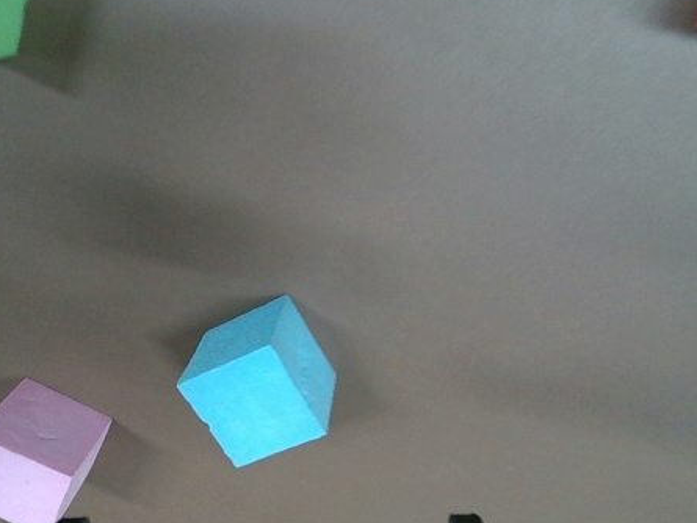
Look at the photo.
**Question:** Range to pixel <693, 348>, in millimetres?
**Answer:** 346 millimetres

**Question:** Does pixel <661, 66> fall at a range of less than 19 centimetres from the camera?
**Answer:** no

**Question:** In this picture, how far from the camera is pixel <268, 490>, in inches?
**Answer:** 16.0 inches

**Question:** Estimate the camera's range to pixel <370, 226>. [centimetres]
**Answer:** 33.1 centimetres

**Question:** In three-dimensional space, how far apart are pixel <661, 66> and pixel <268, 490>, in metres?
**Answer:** 0.338 metres

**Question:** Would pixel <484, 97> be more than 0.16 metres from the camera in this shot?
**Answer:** yes

